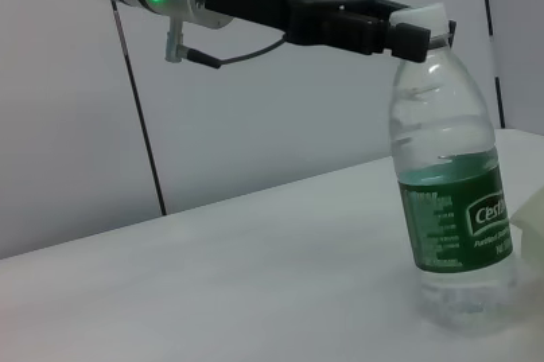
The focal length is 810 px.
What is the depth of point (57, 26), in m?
0.81
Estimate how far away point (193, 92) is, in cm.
86.2
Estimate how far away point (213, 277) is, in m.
0.65
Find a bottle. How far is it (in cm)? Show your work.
Pixel: (440, 129)
Edge pixels: (419, 8), (475, 329)
Span in pixels = sqrt((475 - 419)^2 + (329 - 8)^2) = 326 px
Physical span: about 18.7 cm
Depth = focal length * physical span / span in pixels = 810 * 18.7 / 326 = 46.5 cm
